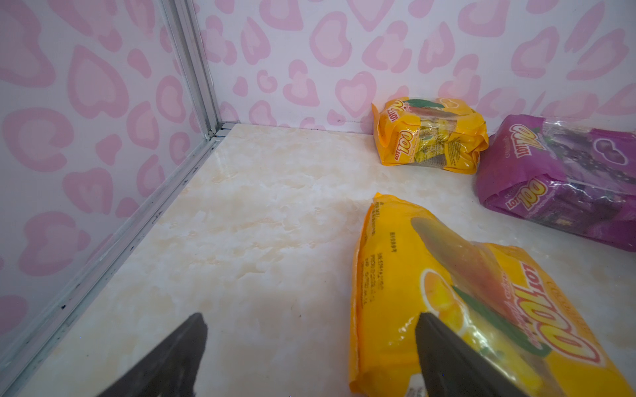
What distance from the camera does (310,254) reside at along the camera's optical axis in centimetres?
23.6

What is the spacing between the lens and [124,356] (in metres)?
0.173

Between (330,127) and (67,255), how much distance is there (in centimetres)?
42.6

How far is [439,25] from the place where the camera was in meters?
0.333

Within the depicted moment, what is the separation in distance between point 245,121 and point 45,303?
38.1 centimetres

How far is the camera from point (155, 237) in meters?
0.250

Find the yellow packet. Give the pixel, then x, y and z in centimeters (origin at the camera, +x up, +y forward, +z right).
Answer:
(447, 292), at (-5.0, 12.6, 7.8)

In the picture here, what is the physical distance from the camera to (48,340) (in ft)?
0.675

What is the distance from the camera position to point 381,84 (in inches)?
15.48

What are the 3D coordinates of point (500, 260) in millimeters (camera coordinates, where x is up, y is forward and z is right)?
(-45, 172, 148)

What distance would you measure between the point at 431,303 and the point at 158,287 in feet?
0.753

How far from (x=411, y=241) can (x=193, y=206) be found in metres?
0.256

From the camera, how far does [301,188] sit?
1.012 feet

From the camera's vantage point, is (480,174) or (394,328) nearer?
(394,328)

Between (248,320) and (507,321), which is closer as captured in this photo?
(507,321)

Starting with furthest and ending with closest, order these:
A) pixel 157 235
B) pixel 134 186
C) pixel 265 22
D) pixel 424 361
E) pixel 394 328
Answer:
1. pixel 265 22
2. pixel 134 186
3. pixel 157 235
4. pixel 394 328
5. pixel 424 361

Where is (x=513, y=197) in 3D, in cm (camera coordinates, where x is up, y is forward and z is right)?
(0.2, 26.1, 24.0)

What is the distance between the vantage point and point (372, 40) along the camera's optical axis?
0.356 metres
